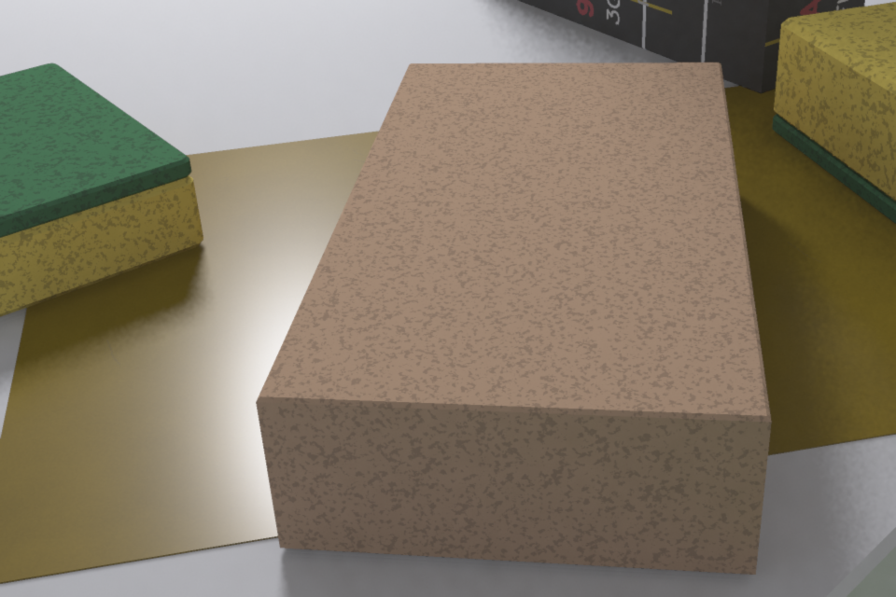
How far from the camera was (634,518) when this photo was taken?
9.58 inches

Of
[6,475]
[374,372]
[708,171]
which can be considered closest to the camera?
[374,372]

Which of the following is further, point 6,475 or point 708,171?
point 708,171

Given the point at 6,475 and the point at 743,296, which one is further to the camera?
the point at 6,475

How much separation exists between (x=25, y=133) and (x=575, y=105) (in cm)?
17.2

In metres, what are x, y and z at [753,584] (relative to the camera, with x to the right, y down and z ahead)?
(0.061, 0.057, 0.246)

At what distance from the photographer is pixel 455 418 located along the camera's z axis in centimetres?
23.7

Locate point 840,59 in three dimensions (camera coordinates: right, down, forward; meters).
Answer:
(0.121, -0.074, 0.380)

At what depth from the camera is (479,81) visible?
378 millimetres

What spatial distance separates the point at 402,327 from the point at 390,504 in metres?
0.037

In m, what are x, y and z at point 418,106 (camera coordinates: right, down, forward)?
(-0.009, -0.057, 0.364)

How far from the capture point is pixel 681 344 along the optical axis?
24.9 cm

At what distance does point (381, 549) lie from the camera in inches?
10.13

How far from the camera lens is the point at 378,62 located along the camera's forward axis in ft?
1.681

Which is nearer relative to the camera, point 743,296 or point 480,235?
point 743,296

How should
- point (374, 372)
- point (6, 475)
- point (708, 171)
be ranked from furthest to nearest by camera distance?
point (708, 171) > point (6, 475) > point (374, 372)

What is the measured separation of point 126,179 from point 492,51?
0.679ft

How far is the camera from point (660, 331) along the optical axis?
25.3 cm

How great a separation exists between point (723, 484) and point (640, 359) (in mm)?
29

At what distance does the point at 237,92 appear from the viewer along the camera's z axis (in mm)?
491

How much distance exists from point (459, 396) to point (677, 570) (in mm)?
59

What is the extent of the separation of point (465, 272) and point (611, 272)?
0.033 metres

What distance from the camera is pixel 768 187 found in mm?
394
